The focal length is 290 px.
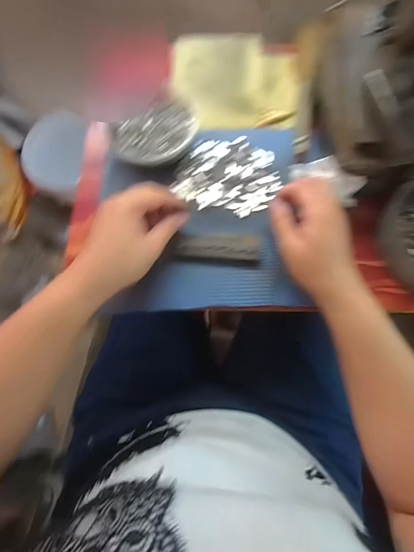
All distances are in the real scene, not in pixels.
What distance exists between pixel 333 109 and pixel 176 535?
0.425 meters

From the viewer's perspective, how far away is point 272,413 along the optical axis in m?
0.458

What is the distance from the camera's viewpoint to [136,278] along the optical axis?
28.0cm

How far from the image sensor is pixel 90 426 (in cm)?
47.9

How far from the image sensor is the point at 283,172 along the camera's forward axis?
34.9cm

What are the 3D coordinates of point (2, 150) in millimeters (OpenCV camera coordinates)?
(-556, -346, 788)

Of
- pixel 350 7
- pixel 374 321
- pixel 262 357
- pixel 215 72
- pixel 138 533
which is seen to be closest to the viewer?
pixel 138 533

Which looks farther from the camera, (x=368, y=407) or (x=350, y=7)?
(x=350, y=7)

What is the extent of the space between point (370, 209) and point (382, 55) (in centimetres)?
15.7

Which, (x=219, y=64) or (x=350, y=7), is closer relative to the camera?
(x=350, y=7)

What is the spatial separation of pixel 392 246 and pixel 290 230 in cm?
13.9

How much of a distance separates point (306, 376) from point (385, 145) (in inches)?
13.30

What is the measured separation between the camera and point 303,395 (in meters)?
0.453

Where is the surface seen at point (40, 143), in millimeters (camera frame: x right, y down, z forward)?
(-493, -396, 852)

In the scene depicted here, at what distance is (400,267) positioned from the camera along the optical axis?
32.6cm

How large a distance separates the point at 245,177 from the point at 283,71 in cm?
19.0

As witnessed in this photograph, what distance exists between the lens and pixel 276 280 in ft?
1.055

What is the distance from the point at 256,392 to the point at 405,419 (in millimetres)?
237

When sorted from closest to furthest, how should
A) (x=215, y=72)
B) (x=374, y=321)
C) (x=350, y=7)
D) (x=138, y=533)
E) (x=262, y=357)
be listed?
(x=138, y=533), (x=374, y=321), (x=350, y=7), (x=215, y=72), (x=262, y=357)

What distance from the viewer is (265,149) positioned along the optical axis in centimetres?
36.0

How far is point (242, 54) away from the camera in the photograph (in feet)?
1.310

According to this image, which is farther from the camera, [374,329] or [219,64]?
[219,64]

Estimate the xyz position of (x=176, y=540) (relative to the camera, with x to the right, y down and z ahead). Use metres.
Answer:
(-0.018, 0.157, 0.196)
